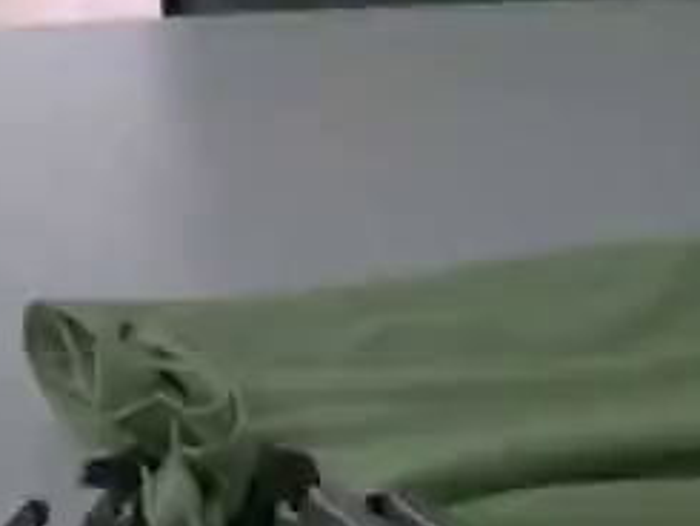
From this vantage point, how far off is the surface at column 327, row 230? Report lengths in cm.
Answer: Around 31 centimeters.
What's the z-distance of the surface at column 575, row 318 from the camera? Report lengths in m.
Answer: Around 0.27 meters.
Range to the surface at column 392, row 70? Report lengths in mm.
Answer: Around 439 millimeters.
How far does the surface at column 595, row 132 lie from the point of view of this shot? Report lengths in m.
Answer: Around 0.38 meters.
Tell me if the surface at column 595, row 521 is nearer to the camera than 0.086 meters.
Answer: No.
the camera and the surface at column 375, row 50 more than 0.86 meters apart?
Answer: No.
